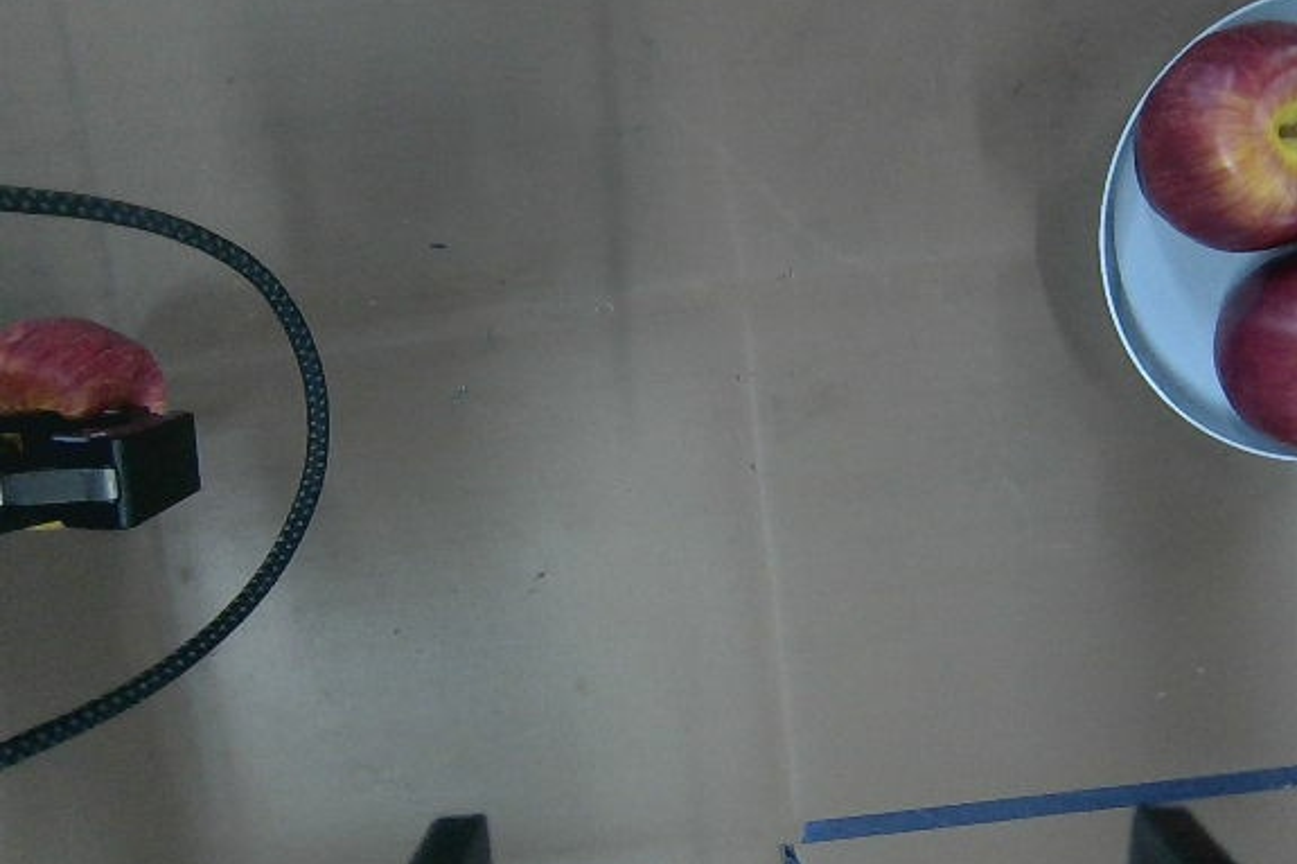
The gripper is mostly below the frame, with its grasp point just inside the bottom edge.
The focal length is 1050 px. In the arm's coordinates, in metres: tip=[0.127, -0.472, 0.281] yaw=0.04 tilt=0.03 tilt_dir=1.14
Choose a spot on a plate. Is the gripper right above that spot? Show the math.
Plate: pixel (1165, 283)
Where the gripper would land: (751, 550)
Error right in the picture ~ 0.167 m
Error up in the picture ~ 0.104 m
Picture right, in the arm's axes = (cos(yaw), sin(yaw)) = (cos(0.04), sin(0.04)) = (0.999, 0.040)
Picture up, in the arm's axes = (-sin(yaw), cos(yaw)) = (-0.040, 0.999)
Move = error right * picture right + error up * picture up = 0.167 * (0.999, 0.040) + 0.104 * (-0.040, 0.999) = (0.163, 0.111) m
New position = tip + move = (0.127, -0.472) + (0.163, 0.111) = (0.290, -0.361) m
Length of the move = sqrt(0.163**2 + 0.111**2) = 0.197 m
Lined up (within 0.02 m)? 0.197 >= 0.02, so no
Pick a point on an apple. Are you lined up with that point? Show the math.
Apple: pixel (1259, 129)
Where the gripper would land: (751, 550)
Error right in the picture ~ 0.172 m
Error up in the picture ~ 0.149 m
Picture right, in the arm's axes = (cos(yaw), sin(yaw)) = (cos(0.04), sin(0.04)) = (0.999, 0.040)
Picture up, in the arm's axes = (-sin(yaw), cos(yaw)) = (-0.040, 0.999)
Move = error right * picture right + error up * picture up = 0.172 * (0.999, 0.040) + 0.149 * (-0.040, 0.999) = (0.166, 0.156) m
New position = tip + move = (0.127, -0.472) + (0.166, 0.156) = (0.293, -0.316) m
Length of the move = sqrt(0.166**2 + 0.156**2) = 0.228 m
Lined up (within 0.02 m)? 0.228 >= 0.02, so no
